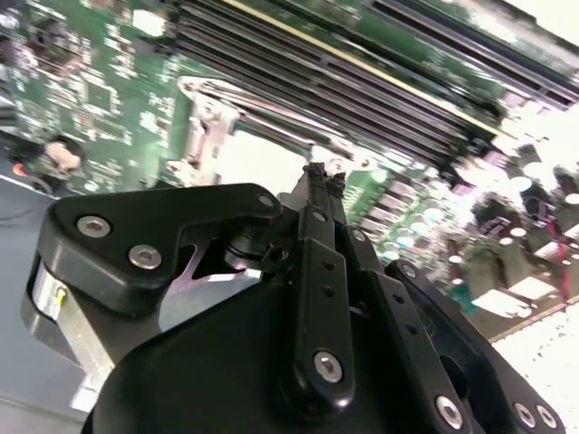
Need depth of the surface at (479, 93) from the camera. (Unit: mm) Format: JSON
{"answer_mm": 147}
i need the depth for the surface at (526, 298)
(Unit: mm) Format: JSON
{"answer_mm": 189}
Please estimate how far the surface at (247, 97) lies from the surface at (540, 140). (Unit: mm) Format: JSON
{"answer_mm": 132}
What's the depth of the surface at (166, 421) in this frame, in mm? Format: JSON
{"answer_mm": 50}
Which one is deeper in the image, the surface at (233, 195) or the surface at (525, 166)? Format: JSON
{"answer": "surface at (525, 166)"}
